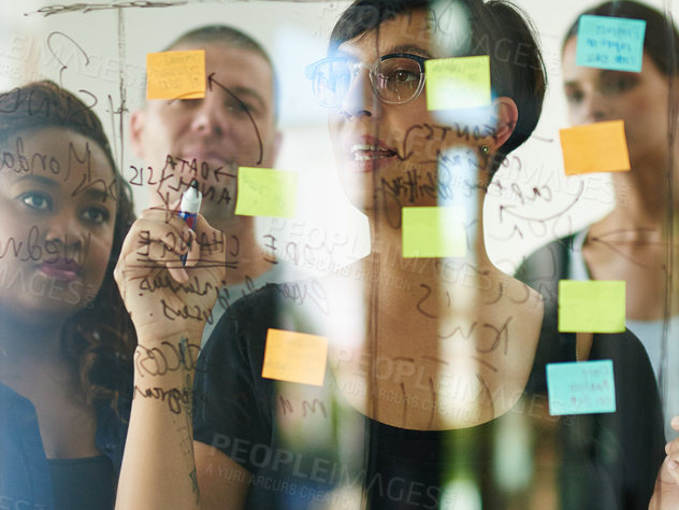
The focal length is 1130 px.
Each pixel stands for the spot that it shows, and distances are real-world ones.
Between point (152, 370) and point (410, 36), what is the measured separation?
62 cm

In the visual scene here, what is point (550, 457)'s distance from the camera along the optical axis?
60.6 inches

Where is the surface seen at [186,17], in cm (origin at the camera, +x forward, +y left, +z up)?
(170, 23, 35)

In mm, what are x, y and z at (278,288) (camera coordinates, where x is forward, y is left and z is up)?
(1652, 87, -50)

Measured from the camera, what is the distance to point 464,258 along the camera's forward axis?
1591mm

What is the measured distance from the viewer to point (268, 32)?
167 cm

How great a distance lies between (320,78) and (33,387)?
657mm

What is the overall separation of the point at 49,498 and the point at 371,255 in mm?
633

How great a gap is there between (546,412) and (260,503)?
43 centimetres

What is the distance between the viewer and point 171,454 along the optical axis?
1644 millimetres

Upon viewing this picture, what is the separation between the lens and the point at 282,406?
1632mm

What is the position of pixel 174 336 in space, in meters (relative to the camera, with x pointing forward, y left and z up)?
(1.68, 0.24, -0.12)

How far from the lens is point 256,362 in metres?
1.64

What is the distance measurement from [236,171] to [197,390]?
326mm

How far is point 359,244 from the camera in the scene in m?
1.63

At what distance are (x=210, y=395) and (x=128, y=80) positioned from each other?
1.62 feet

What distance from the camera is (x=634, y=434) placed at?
5.01 ft

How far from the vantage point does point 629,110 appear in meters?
1.54
